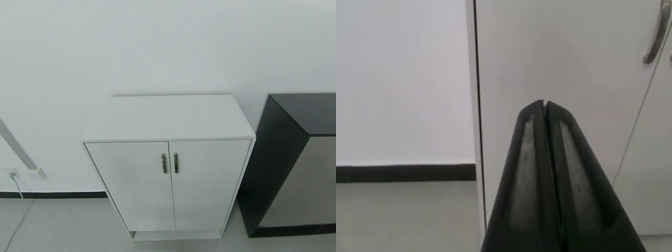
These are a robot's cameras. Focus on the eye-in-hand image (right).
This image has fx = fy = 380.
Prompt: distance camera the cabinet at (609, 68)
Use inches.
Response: Close to 18.0 in.

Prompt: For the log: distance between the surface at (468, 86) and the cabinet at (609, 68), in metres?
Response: Estimated: 0.387 m.

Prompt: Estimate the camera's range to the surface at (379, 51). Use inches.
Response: Looks like 28.7 in.

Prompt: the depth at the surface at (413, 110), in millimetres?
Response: Approximately 835 mm.

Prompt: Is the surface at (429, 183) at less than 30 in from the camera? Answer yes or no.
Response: no

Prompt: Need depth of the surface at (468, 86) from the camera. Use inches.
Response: I'd estimate 31.0 in.

